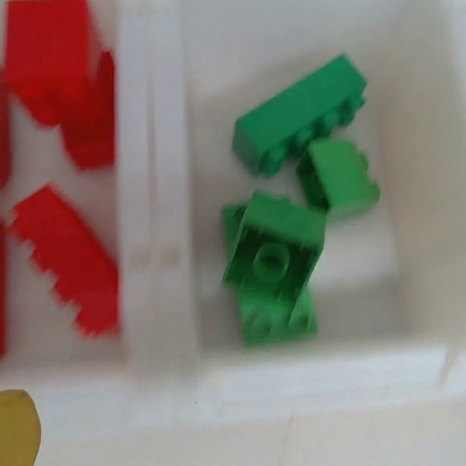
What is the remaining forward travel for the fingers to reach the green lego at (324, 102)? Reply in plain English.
The approach depth from the fingertips to the green lego at (324, 102) is about 5.7 inches.

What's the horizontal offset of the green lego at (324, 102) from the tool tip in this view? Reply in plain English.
The side-to-side move that centers the gripper on the green lego at (324, 102) is 1.1 inches to the right.

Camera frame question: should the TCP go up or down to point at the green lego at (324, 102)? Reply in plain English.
To be aimed dead at the green lego at (324, 102), I should move in my camera view up.

